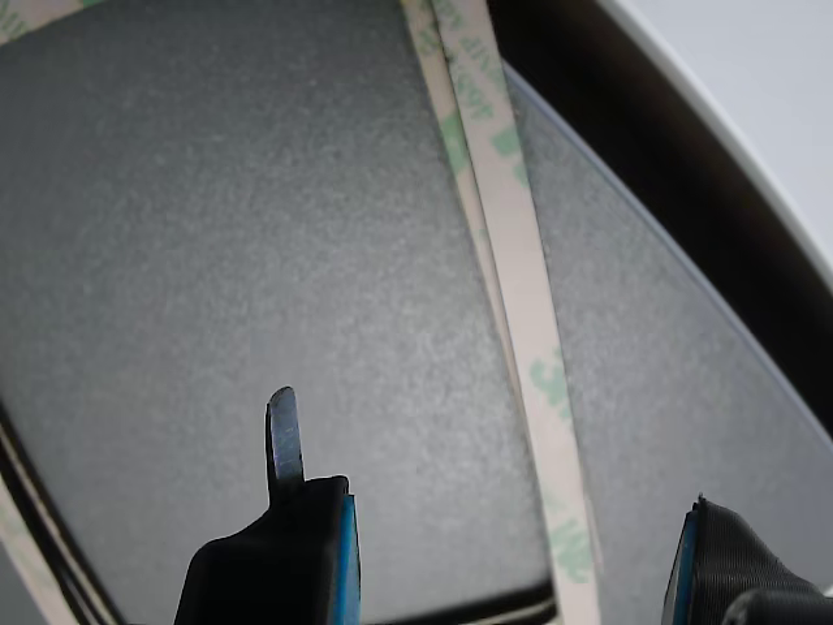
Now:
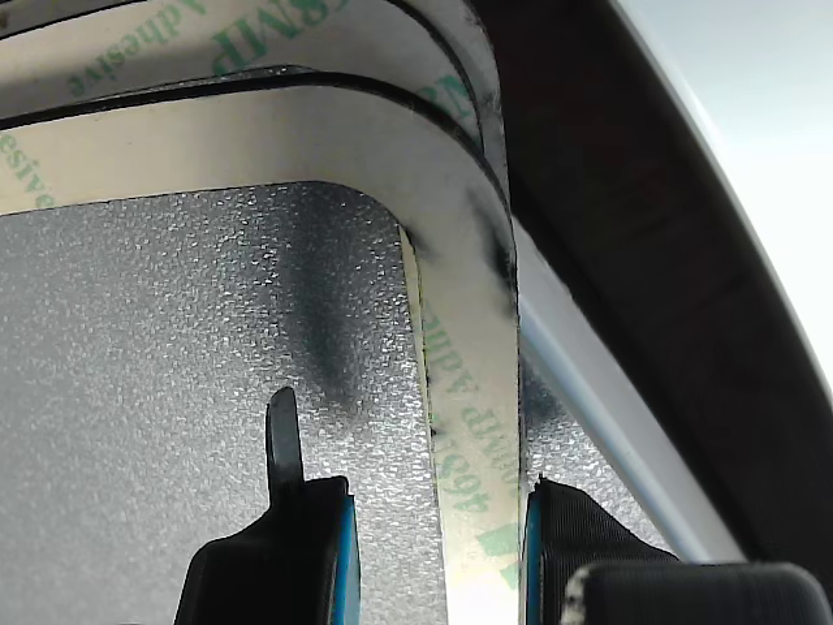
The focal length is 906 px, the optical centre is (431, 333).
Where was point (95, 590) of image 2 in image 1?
[199, 351]
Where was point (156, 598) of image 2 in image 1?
[250, 341]
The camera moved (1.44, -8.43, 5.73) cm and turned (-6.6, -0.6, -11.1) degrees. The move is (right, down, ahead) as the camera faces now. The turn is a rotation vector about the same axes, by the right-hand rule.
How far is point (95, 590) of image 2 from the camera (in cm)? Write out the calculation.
Same point in image 1: (199, 351)
Lens distortion: too large to triangulate
Estimated depth ≈ 16.3 cm
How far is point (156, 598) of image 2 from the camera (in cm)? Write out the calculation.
Same point in image 1: (250, 341)
Lens distortion: too large to triangulate
Estimated depth ≈ 16.3 cm
